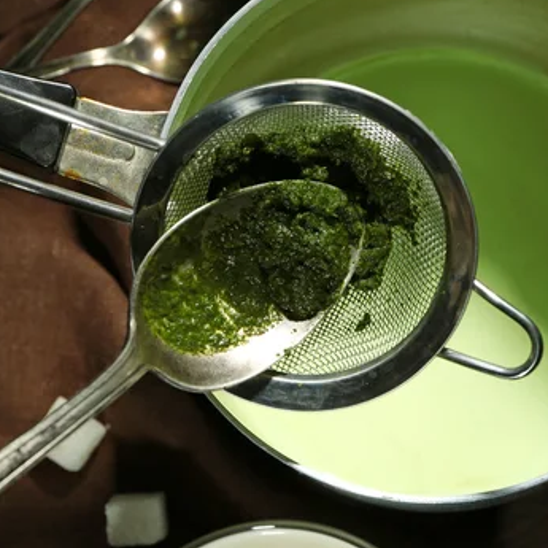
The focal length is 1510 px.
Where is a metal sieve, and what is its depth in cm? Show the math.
Pixel: (409, 267)
Opposite edges: (218, 102), (497, 375)
Apparent size = sqrt((497 - 218)**2 + (375 - 102)**2) = 390 px
Real size ~ 10.6 cm
Depth = focal length * real size / apparent size = 1510 * 10.6 / 390 = 41.0 cm
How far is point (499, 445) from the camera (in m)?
0.446
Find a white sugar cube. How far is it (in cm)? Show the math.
Pixel: (77, 443)
Opposite edges: (67, 470), (91, 418)
Apparent size = sqrt((91 - 67)**2 + (470 - 418)**2) = 57 px
Real size ~ 1.7 cm
Depth = focal length * real size / apparent size = 1510 * 1.7 / 57 = 45.0 cm
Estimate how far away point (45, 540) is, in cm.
45.3
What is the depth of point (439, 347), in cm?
40.7
